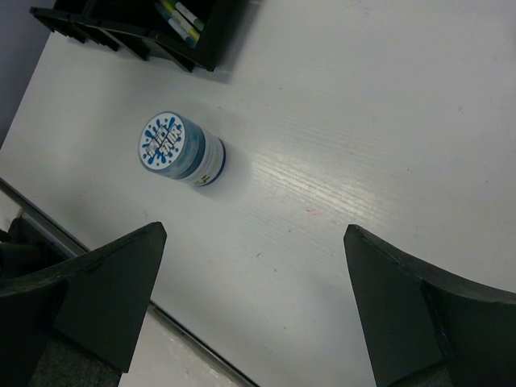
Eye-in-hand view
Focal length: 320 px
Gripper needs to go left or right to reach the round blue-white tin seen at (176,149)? left
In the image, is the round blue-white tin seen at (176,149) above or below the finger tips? above
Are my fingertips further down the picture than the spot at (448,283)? no
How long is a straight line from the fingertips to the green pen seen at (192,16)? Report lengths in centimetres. roughly 36.4 cm
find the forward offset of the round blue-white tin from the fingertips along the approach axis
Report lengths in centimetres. roughly 14.2 cm
